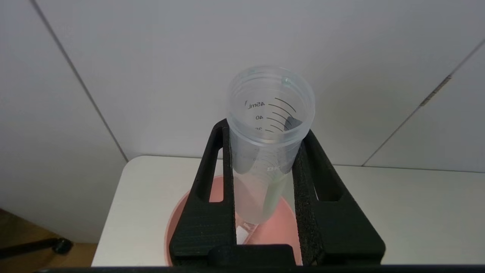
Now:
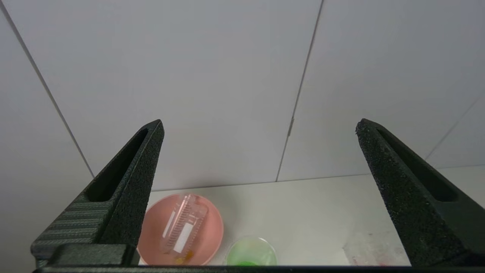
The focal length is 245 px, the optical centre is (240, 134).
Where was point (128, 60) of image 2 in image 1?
out of view
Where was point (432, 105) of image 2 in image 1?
out of view
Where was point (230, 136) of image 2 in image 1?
[328, 95]
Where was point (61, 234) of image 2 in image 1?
on the gripper
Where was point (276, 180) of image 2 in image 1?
[362, 165]
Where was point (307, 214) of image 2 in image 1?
[408, 223]
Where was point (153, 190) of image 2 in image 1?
[190, 156]
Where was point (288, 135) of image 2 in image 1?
[421, 105]
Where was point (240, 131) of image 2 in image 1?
[348, 89]
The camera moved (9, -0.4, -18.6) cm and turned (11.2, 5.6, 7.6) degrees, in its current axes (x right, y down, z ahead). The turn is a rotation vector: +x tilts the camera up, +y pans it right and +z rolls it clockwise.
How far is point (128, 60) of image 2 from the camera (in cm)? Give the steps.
Match in image 1: out of view, so can't triangulate
Depth: about 35.4 cm
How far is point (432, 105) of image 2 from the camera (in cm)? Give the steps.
Match in image 1: out of view, so can't triangulate
Depth: about 51.1 cm
